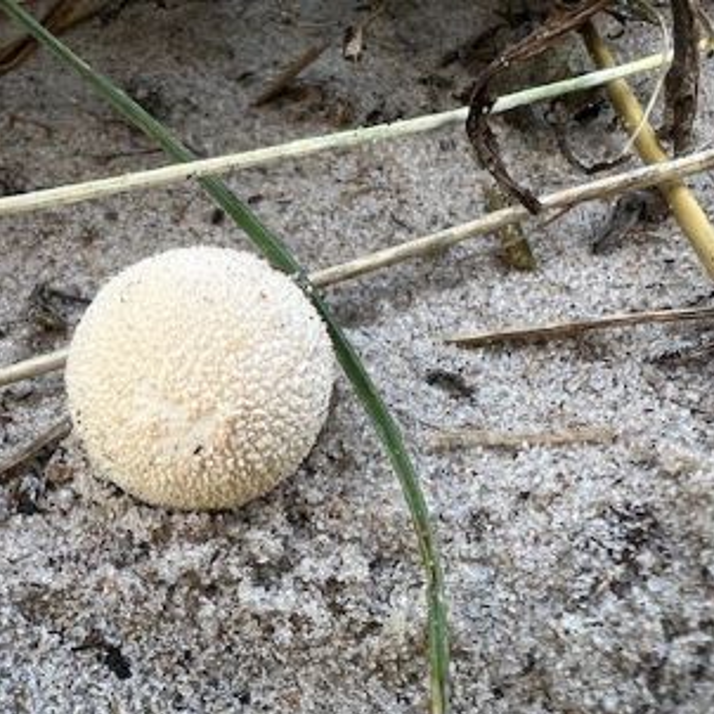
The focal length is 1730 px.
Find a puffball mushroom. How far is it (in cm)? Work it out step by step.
Pixel: (199, 379)
Edges: (83, 445), (315, 313)
Size in pixels = sqrt((315 - 83)^2 + (445 - 313)^2) = 267 px
True size ≈ 2.8 cm
Distance from the camera = focal length * true size / size in pixels = 1730 * 2.8 / 267 = 18.1 cm
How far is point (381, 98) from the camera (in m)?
0.250
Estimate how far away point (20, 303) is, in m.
0.226
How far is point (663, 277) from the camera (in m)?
0.219
